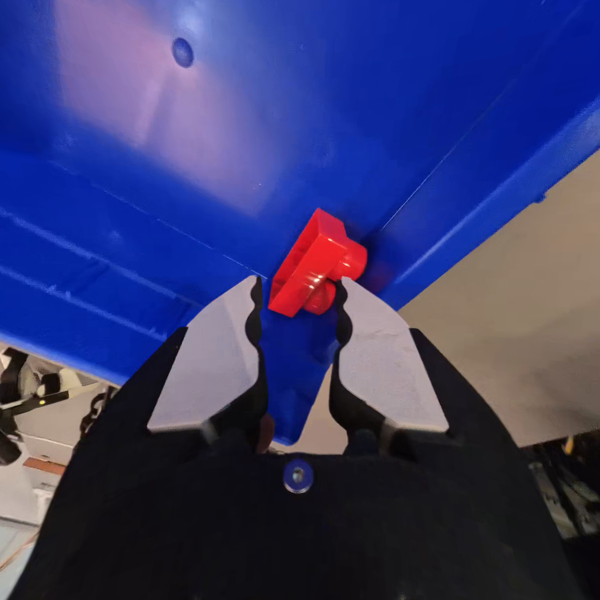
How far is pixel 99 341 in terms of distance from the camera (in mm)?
118

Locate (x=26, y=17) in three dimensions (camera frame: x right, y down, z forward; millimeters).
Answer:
(-126, -130, 116)

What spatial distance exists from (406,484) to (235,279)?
0.155 metres

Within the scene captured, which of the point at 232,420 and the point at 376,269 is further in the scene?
the point at 376,269

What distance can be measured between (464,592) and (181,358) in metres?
0.078

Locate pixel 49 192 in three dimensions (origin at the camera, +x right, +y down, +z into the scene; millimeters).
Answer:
(-145, -62, 146)

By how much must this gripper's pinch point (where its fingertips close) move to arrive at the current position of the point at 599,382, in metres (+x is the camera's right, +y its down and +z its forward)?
(0.256, 0.081, 0.073)

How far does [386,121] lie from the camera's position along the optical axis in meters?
0.121

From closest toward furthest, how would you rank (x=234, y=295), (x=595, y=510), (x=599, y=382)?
(x=234, y=295)
(x=599, y=382)
(x=595, y=510)

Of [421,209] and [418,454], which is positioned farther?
[421,209]

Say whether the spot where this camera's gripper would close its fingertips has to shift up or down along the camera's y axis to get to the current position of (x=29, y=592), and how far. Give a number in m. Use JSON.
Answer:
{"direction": "down", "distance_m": 0.056}

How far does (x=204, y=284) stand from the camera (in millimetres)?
164

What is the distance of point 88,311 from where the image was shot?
12.3 cm

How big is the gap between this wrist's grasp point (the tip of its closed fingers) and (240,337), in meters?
0.063

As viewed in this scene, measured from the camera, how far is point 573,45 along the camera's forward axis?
0.287ft

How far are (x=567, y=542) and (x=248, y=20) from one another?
91.4 cm

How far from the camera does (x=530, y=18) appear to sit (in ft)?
0.310

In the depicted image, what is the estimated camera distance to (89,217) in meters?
0.150

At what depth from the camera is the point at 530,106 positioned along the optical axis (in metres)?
0.094

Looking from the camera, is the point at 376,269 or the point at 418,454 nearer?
the point at 418,454

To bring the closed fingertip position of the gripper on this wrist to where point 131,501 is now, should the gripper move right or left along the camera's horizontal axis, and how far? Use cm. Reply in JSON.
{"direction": "left", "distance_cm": 3.0}

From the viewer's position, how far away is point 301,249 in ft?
0.514

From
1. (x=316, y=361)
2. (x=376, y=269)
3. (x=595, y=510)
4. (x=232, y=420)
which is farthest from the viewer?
(x=595, y=510)

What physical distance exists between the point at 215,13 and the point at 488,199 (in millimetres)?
136

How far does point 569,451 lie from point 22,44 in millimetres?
2439

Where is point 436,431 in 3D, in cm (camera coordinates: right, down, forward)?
(3.3, 3.2, 6.0)

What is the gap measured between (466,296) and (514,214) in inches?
3.84
